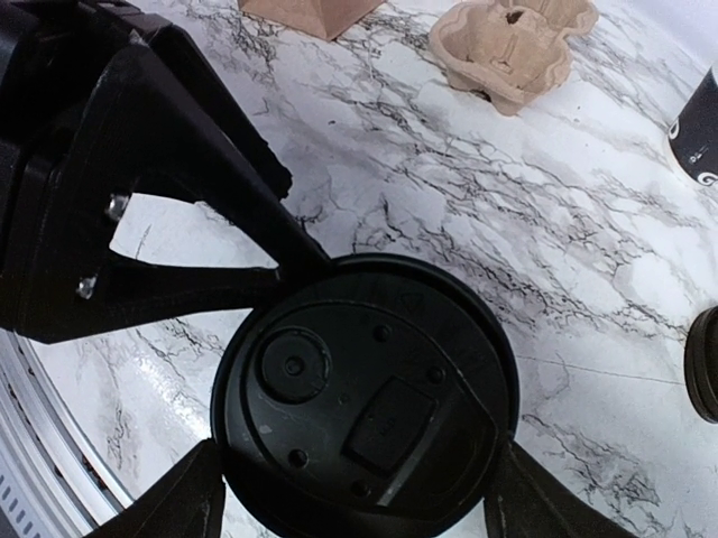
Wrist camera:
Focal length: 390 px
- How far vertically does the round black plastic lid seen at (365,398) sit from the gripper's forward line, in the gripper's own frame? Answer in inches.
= up: 0.7
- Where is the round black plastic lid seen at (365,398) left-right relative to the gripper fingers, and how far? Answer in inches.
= right: 0.1
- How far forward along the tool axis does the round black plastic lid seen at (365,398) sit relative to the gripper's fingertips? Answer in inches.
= 0.2
